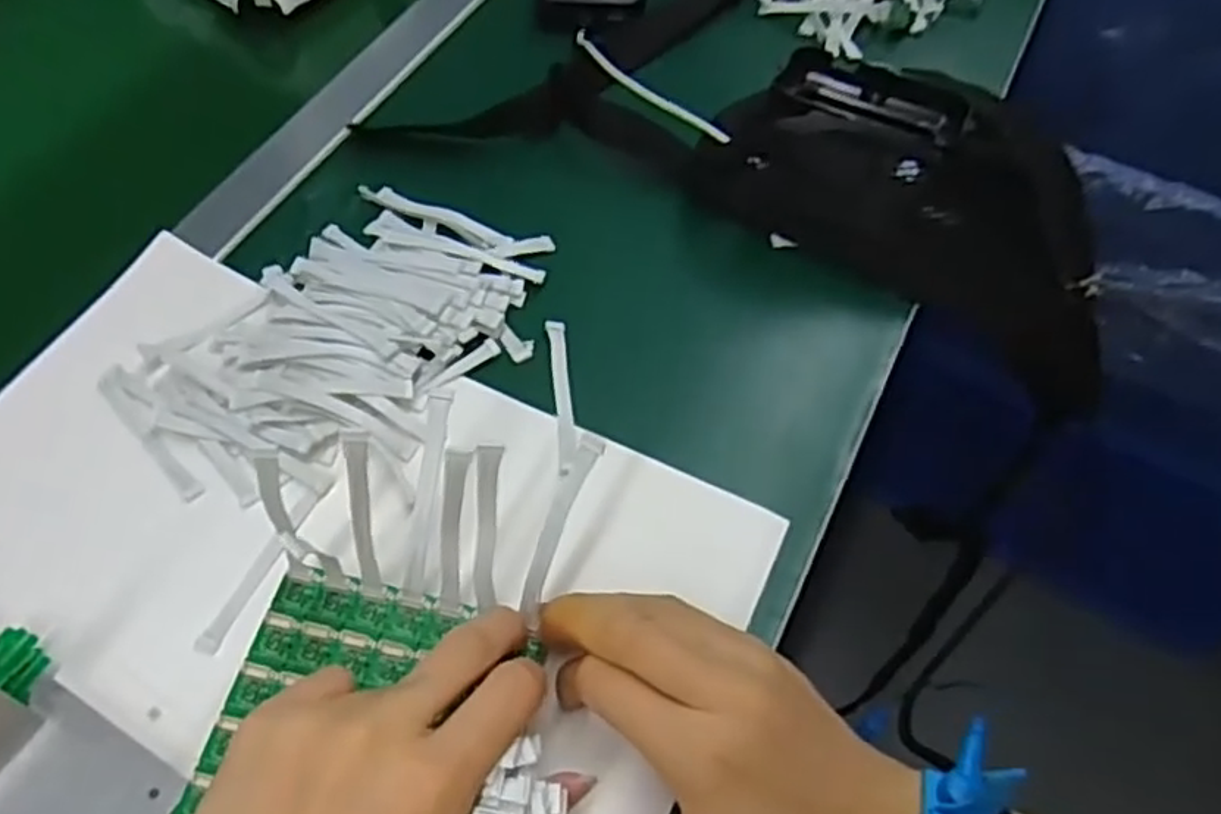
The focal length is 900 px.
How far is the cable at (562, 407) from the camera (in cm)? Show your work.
Edges: (555, 321), (568, 473)
True size ≈ 7.6 cm
Size in pixels = √((568 − 555)² + (473 − 321)²) = 153 px
Distance from the camera = focal length × true size ÷ size in pixels = 900 × 7.6 ÷ 153 = 44.7 cm
